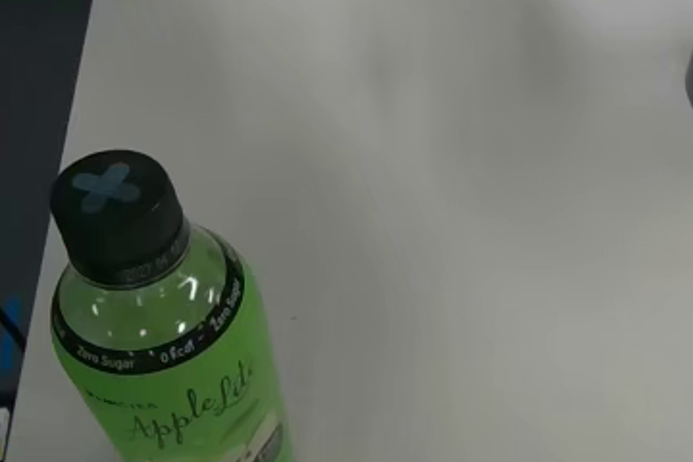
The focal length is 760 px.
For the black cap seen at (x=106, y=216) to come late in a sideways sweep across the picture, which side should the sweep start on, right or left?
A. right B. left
A
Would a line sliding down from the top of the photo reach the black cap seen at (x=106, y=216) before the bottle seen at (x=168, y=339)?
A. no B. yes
B
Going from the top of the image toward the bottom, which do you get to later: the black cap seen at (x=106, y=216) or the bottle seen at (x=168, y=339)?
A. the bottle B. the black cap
A
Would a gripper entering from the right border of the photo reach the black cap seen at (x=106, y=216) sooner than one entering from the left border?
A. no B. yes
A
